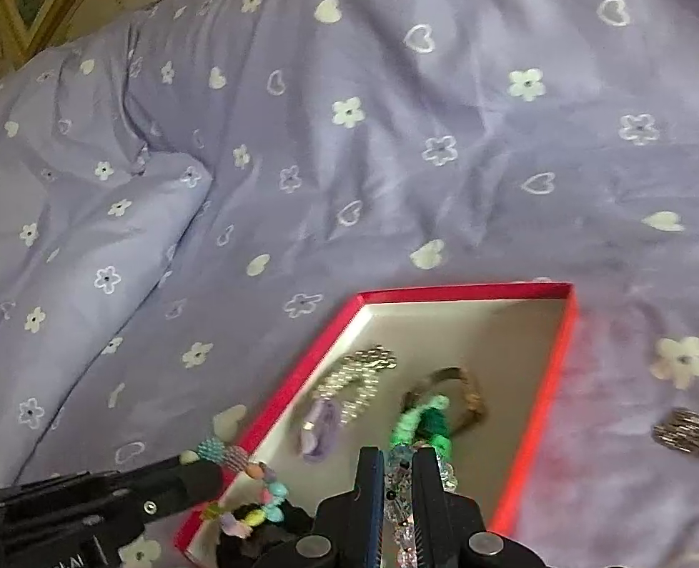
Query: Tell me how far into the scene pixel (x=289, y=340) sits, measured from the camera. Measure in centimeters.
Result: 43.8 cm
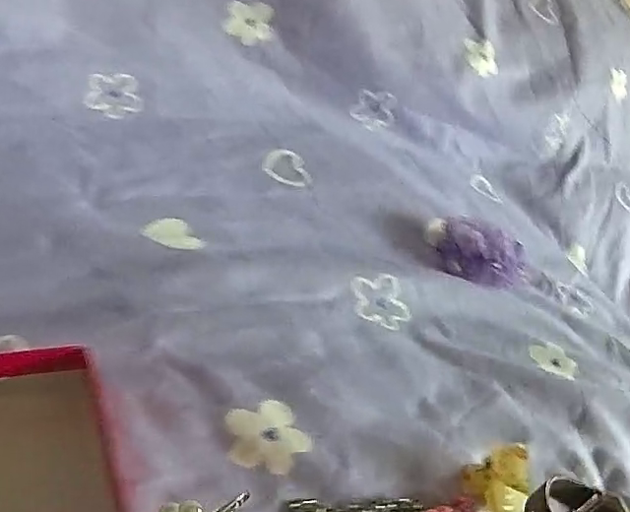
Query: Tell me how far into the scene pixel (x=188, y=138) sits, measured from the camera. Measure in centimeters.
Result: 46.7 cm
